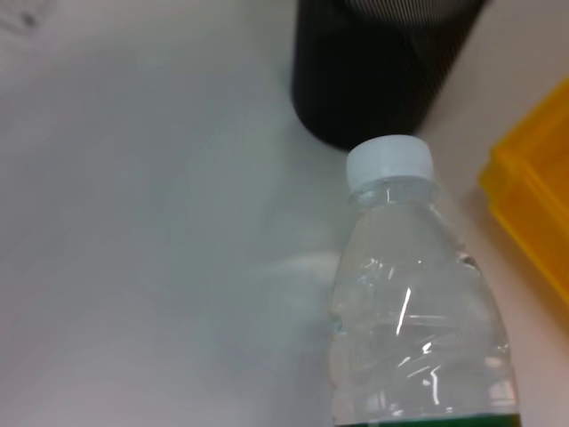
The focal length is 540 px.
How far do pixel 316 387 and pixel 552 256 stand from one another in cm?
12.2

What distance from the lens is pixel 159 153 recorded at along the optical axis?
297 mm

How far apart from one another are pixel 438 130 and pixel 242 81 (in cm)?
11.8

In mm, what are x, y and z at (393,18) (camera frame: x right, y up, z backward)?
(39, 75, -207)

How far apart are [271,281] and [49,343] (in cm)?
10.9

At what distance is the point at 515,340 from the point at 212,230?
0.531ft

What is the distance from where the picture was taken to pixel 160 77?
1.032ft

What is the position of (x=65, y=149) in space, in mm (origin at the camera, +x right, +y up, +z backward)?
(-122, 36, -295)

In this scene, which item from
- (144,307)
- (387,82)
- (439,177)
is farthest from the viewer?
(439,177)

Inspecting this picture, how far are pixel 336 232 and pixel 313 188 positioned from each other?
0.028m

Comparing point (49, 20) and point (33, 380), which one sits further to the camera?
point (49, 20)

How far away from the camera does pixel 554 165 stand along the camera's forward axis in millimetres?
301

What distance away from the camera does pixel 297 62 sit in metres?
0.277

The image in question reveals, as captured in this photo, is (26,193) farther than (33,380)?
Yes

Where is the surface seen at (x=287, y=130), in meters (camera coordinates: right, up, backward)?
(-0.001, 0.048, -0.306)

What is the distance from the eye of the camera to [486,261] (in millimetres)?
284

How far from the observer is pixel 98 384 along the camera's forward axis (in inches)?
9.92

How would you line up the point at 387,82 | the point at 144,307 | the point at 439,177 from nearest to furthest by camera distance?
1. the point at 387,82
2. the point at 144,307
3. the point at 439,177

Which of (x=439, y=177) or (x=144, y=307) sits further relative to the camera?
(x=439, y=177)

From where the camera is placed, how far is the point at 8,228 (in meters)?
0.278

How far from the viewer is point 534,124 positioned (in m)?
0.244

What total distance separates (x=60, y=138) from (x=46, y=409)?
141 millimetres

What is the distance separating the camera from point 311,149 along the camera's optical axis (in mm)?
302
